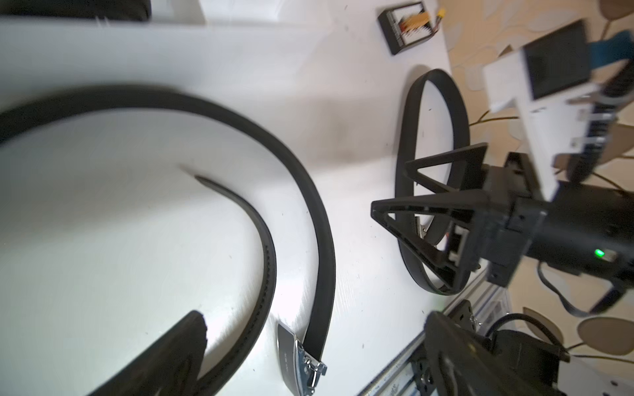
If horizontal pixel positions are counted from the image's right edge, is the belt seen at (x=64, y=105)'s value smaller or larger than the gripper's?
larger
Viewing this photo on a small screen that starts at the top and scrolls down, which of the silver buckle seen at (x=302, y=369) or the belt seen at (x=64, y=105) comes into view first?
the belt
Reading the image from its left edge, does the belt seen at (x=64, y=105) come later than the silver buckle seen at (x=302, y=369)?
no
